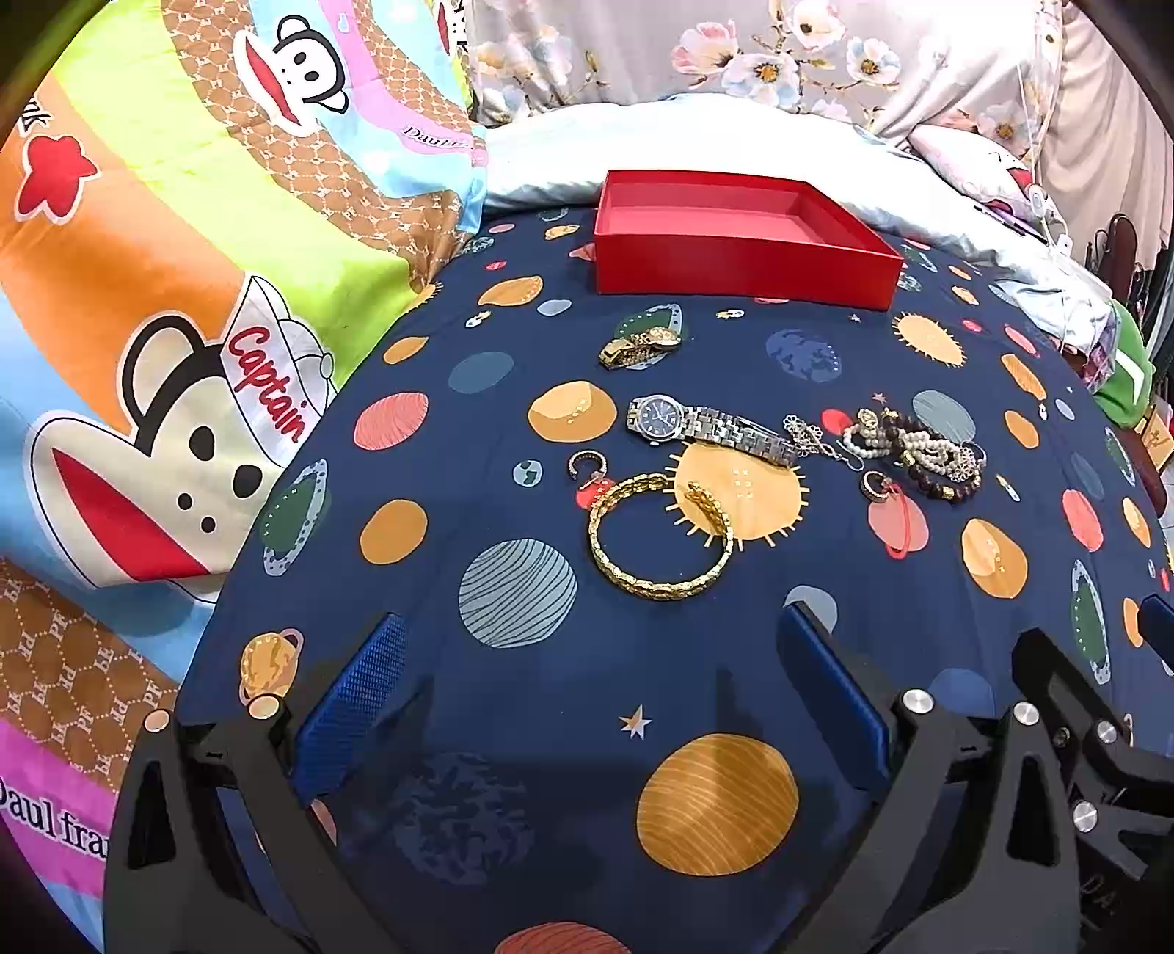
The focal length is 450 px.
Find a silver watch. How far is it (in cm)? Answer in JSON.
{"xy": [658, 419], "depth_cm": 21.8}
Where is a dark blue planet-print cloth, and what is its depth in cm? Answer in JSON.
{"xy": [588, 763], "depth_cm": 12.8}
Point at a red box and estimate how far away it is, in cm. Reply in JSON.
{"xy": [662, 240], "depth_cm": 27.6}
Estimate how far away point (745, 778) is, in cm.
11.9
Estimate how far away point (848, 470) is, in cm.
19.8
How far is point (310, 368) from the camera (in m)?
0.258
